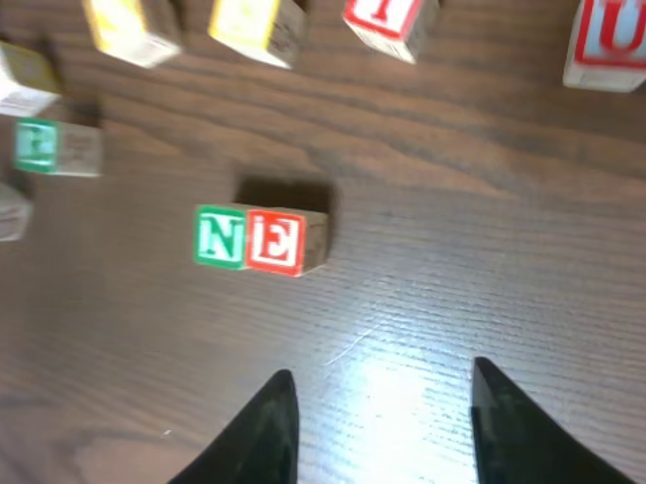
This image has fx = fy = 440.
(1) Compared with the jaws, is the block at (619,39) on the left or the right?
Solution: right
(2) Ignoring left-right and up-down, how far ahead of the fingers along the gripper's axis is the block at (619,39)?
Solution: 10.7 centimeters
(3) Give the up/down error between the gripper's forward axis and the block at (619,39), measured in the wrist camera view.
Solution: up: 7.2 centimeters
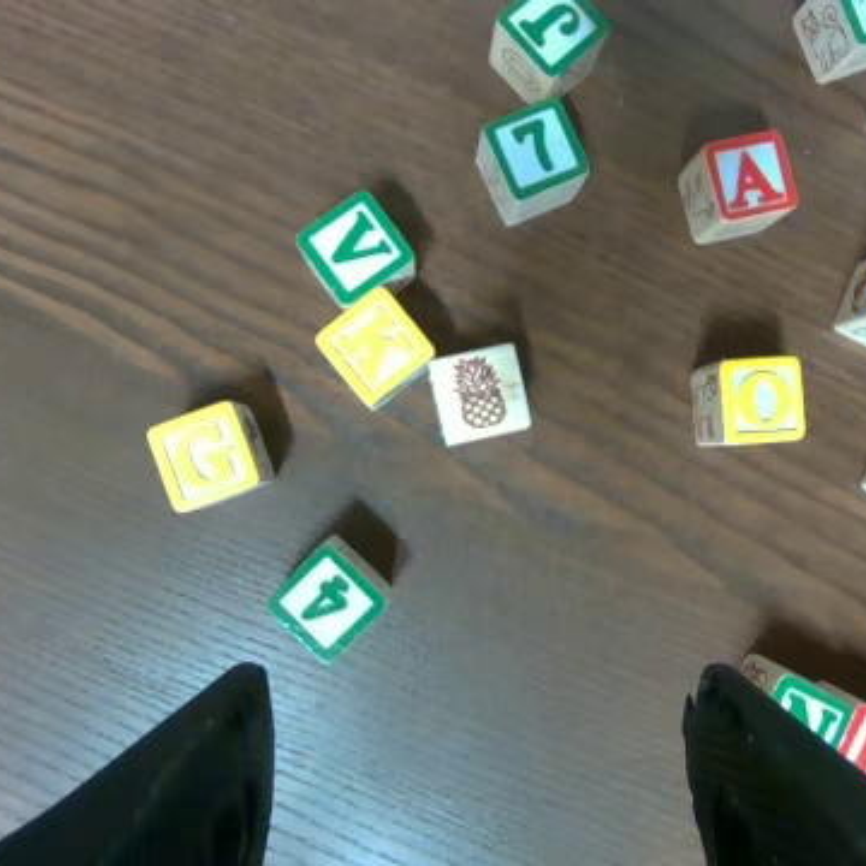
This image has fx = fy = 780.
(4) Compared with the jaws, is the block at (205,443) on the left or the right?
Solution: left
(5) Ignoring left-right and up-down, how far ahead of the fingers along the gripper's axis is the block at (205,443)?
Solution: 16.1 centimeters
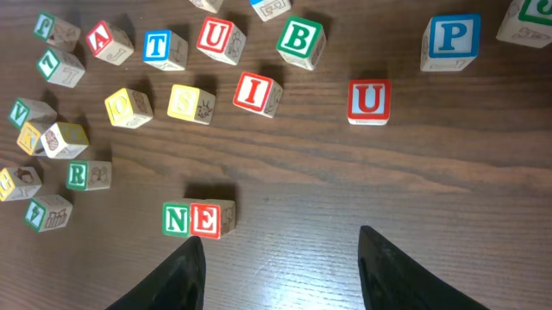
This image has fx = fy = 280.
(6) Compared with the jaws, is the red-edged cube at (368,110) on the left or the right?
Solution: right
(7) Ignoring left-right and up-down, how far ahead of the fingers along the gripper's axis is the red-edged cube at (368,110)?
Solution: 13.0 centimeters
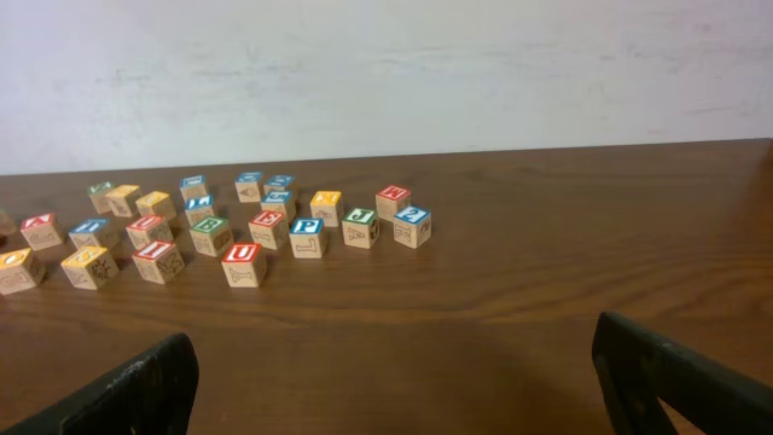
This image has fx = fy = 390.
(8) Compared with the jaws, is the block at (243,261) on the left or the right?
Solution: left
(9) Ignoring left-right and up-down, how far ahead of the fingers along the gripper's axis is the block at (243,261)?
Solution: 23.7 centimeters
